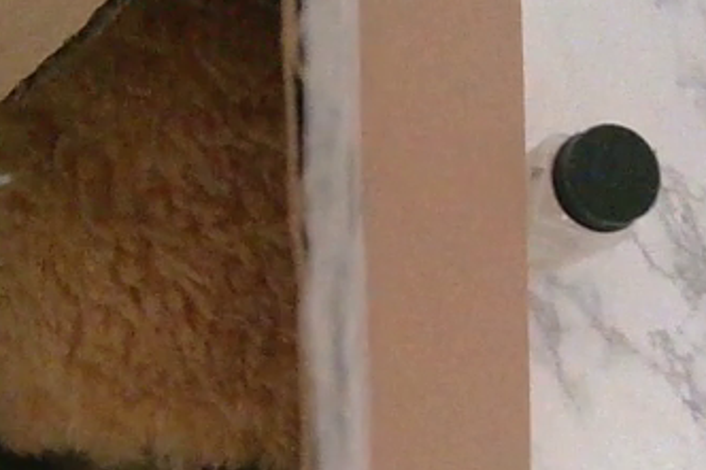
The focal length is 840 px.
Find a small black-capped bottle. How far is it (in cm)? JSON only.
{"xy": [594, 179], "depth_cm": 33.4}
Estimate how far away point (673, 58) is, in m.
0.480
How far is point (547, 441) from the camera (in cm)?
42.2
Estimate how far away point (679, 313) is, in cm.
45.3
